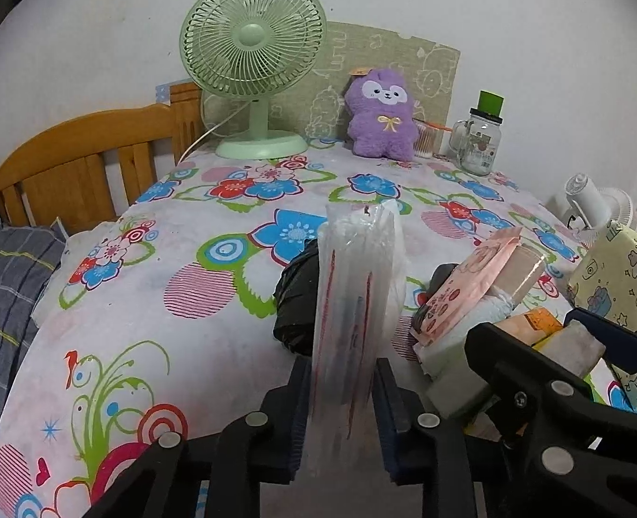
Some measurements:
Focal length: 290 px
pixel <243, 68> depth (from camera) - 339 mm
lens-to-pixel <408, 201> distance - 354 mm
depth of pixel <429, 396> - 128 mm
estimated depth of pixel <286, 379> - 147 mm
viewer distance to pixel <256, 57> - 332 mm
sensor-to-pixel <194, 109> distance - 518 mm
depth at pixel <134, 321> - 170 mm
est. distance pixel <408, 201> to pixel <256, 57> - 298 mm
